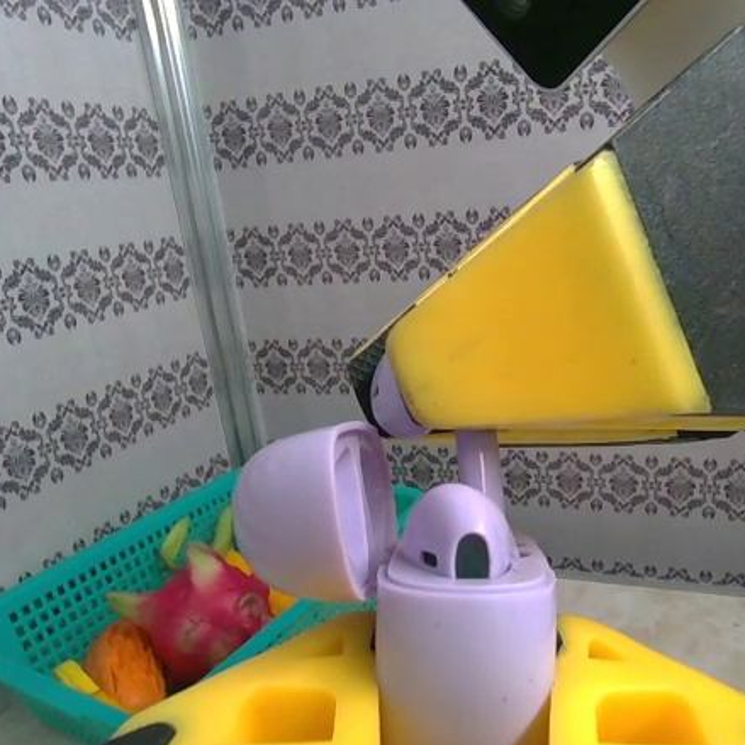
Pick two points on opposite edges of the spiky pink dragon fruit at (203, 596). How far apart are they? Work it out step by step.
Physical span ≈ 8.7 cm
Opposite edges: (152, 638), (238, 570)
Span in the image = √((238 - 152)² + (638 - 570)²) = 110 px
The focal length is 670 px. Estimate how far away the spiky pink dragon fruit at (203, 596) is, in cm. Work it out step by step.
Distance = focal length × physical span / span in the image = 670 × 8.7 / 110 = 53.0 cm
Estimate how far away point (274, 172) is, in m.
0.74
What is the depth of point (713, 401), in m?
0.08
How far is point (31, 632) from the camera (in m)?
0.57
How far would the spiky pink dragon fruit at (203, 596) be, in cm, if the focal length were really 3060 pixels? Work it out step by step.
Distance = focal length × physical span / span in the image = 3060 × 8.7 / 110 = 242.0 cm
